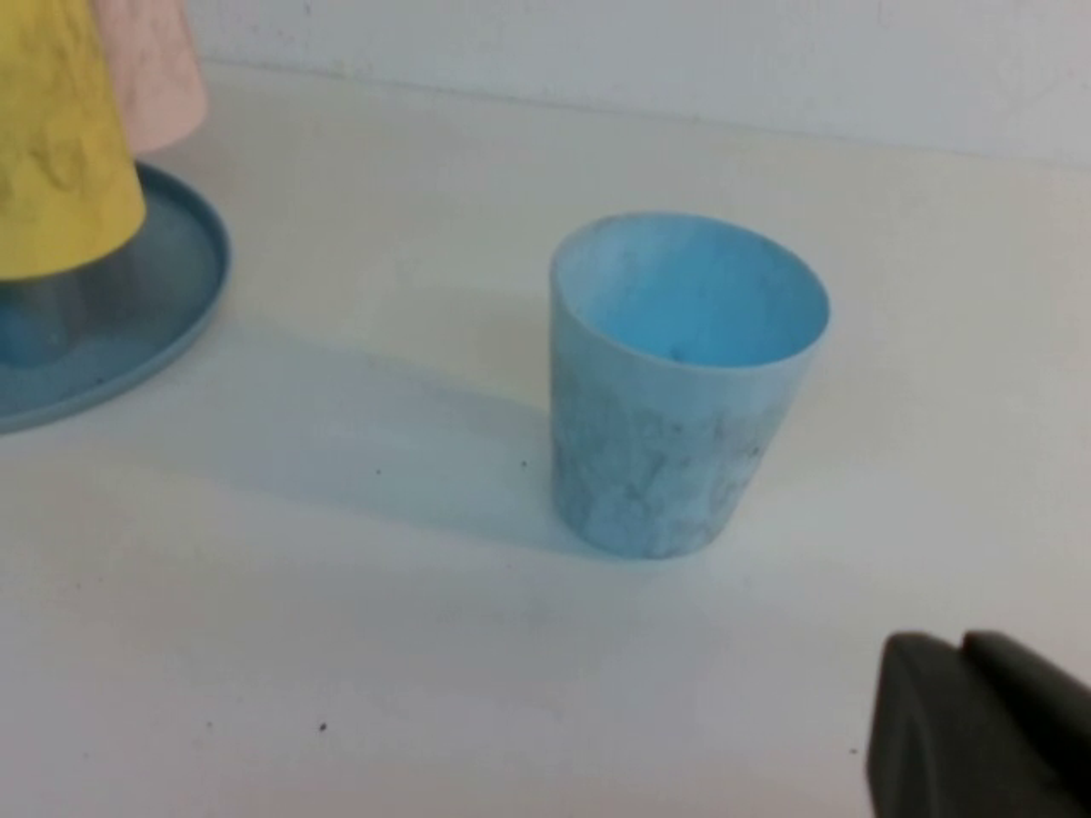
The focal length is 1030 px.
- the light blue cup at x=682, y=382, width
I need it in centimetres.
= 6.8
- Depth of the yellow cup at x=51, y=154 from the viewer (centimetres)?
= 28.9
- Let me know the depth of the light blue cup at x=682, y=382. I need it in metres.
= 0.259
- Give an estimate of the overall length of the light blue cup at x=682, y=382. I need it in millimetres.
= 104
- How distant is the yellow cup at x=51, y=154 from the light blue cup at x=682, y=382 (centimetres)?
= 18.5
